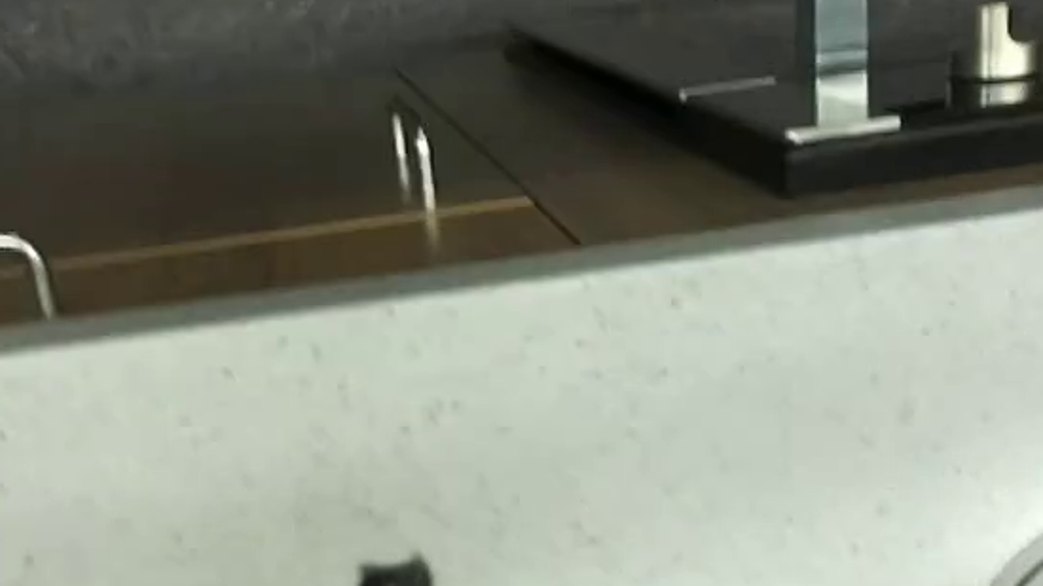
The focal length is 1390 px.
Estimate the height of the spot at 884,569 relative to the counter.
about 0.000 m
